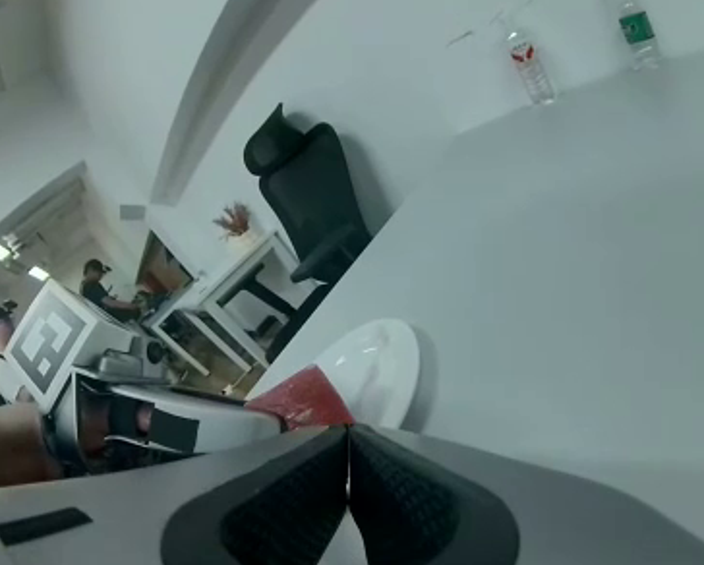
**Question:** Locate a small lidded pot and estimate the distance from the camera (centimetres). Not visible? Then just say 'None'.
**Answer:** None

